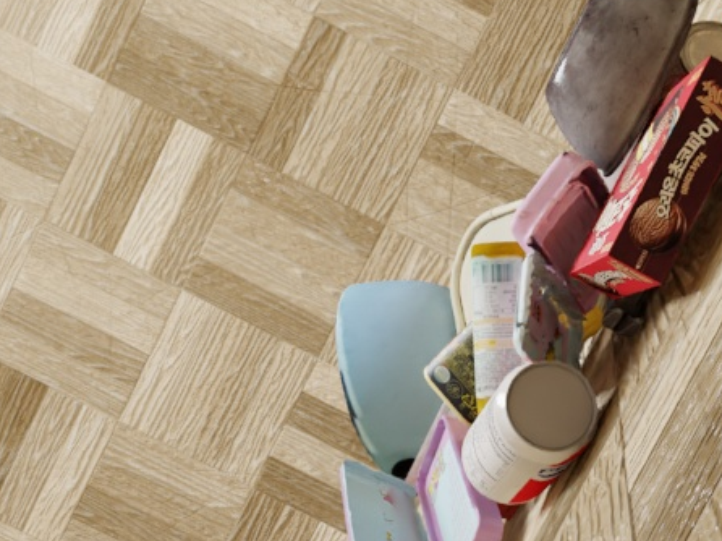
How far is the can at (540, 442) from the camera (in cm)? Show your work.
Edges: (579, 369), (479, 494)
Real size: about 10.9 cm
Apparent size = sqrt((579 - 479)^2 + (494 - 369)^2) = 160 px
Focal length: about 1490 px
Depth = focal length * real size / apparent size = 1490 * 10.9 / 160 = 101.5 cm
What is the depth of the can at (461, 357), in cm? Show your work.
Edges: (554, 295), (452, 409)
Real size: about 12.6 cm
Apparent size = sqrt((554 - 452)^2 + (409 - 295)^2) = 153 px
Depth = focal length * real size / apparent size = 1490 * 12.6 / 153 = 122.7 cm
